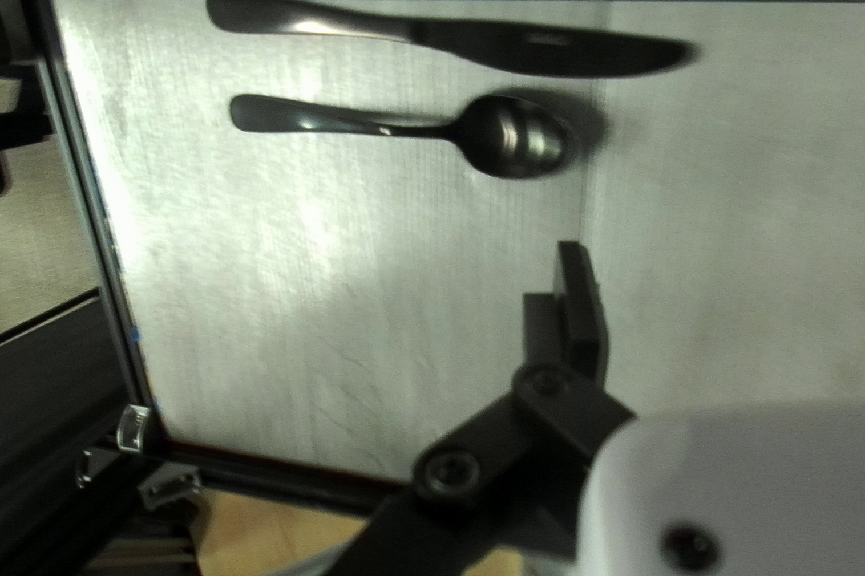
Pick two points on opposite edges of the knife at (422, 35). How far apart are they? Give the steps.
True size: about 23.3 cm
Edges: (207, 9), (673, 66)
Size in pixels = sqrt((673 - 207)^2 + (66 - 9)^2) = 469 px
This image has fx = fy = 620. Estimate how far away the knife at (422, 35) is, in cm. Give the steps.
Depth = focal length * true size / size in pixels = 620 * 23.3 / 469 = 30.8 cm
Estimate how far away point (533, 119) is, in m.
0.28
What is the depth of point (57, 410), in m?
1.11
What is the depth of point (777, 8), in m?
0.25
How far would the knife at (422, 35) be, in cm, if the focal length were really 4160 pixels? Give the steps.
Depth = focal length * true size / size in pixels = 4160 * 23.3 / 469 = 206.7 cm
